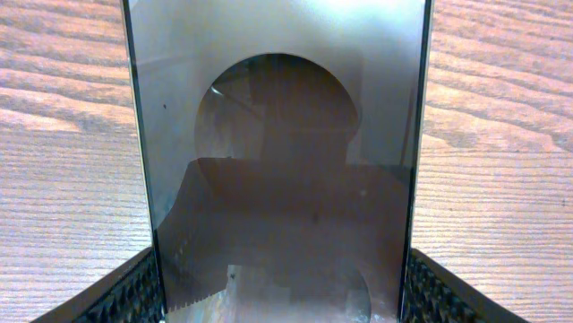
How much distance separates the camera from the surface at column 101, row 31? Report lengths in centimeters.
Answer:
About 15.5 centimeters.
Depth to the surface at column 55, row 54, please. Report lengths in centimeters.
Answer:
Maybe 15.3 centimeters.
Tell me if the surface at column 29, row 21 is beyond 40 centimeters from the camera.
Answer:
no
Looking at this photo, is the surface at column 507, row 90 farther from the camera than the surface at column 34, row 219?
Answer:
yes
I want to know how far the surface at column 500, row 205 is from the camera. Report lengths in centimeters.
Answer:
About 19.7 centimeters.
Give me the range from the camera to the surface at column 453, row 89. Report lengths in centimeters.
Answer:
Close to 18.6 centimeters.
